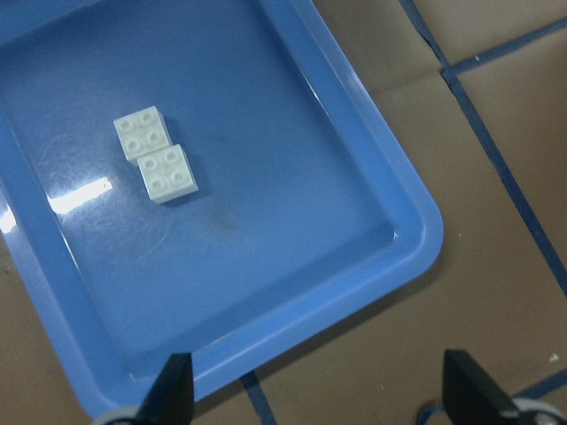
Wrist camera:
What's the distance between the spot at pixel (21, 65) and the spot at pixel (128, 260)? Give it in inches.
approx. 7.1 in

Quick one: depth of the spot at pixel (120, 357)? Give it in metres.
approx. 0.287 m

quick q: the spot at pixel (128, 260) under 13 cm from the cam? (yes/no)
no

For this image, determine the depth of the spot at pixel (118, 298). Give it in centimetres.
approx. 29.3 cm

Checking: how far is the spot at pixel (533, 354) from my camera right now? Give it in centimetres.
approx. 29.2 cm

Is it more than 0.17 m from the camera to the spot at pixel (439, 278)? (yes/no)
yes

